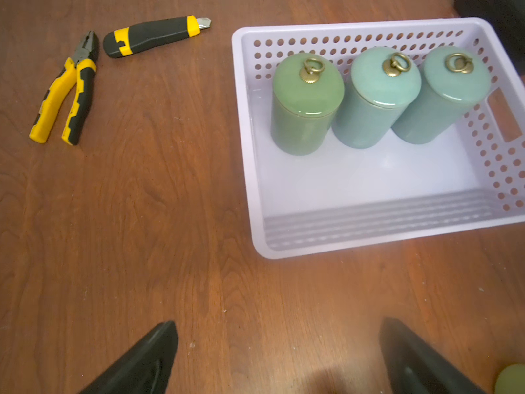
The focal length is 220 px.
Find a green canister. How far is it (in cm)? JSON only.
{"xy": [306, 102], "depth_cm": 23.2}
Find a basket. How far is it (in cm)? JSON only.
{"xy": [412, 235], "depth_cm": 20.5}
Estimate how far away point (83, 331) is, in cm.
23.5
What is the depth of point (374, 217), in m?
0.29
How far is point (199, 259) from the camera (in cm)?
26.4
